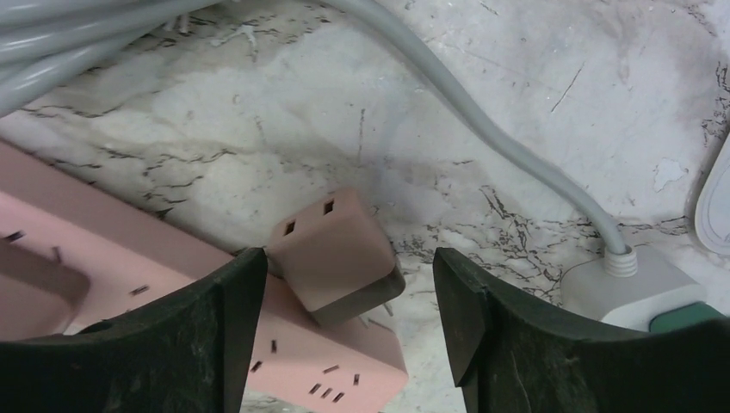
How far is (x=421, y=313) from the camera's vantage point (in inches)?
7.53

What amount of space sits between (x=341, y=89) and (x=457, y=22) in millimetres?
48

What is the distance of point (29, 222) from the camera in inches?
4.80

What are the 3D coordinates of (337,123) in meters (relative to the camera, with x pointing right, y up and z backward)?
(-0.012, 0.033, -0.144)

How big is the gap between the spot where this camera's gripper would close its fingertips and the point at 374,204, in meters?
0.026

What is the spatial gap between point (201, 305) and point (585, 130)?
157mm

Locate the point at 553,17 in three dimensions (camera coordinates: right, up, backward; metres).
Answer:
(0.067, 0.070, -0.134)

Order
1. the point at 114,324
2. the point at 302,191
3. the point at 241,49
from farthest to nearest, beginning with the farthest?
1. the point at 302,191
2. the point at 241,49
3. the point at 114,324

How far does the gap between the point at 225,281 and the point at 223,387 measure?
0.028m

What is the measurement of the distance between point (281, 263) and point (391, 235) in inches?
2.06

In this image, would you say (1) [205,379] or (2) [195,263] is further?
(2) [195,263]

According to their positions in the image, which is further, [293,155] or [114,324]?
[293,155]

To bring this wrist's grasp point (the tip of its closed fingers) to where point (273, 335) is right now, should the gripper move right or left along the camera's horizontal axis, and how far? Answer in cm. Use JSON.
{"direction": "left", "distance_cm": 3.2}

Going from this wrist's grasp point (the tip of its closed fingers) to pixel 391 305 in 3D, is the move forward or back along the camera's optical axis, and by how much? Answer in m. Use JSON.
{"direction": "forward", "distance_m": 0.038}

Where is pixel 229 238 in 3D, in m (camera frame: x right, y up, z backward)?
(-0.060, -0.013, -0.162)

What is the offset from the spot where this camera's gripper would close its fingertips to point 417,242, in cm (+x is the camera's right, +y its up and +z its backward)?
(2.9, 0.3, -2.3)

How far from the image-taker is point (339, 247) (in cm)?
13.8

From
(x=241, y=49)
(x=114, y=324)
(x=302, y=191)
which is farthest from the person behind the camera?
(x=302, y=191)

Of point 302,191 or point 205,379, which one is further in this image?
point 302,191

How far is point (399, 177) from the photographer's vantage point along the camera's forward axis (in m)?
0.157

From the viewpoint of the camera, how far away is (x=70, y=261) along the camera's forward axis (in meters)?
0.129

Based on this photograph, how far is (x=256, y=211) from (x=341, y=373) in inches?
3.21

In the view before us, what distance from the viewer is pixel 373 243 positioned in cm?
14.0

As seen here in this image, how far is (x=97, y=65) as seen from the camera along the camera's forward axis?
127 millimetres

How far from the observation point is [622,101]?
0.494 feet

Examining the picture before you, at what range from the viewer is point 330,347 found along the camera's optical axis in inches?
6.24

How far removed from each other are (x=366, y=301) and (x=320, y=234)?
3.5cm
